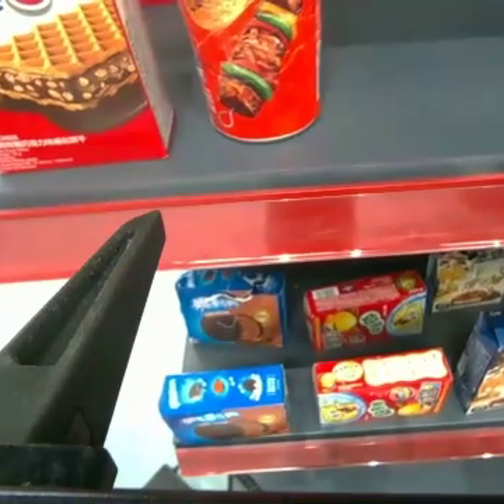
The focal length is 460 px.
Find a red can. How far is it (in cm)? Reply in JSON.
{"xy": [254, 35], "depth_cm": 22.0}
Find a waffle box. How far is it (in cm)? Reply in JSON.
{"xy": [45, 69], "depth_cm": 21.2}
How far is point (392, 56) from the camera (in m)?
0.32
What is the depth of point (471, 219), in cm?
24.6
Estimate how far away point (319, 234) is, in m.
0.25
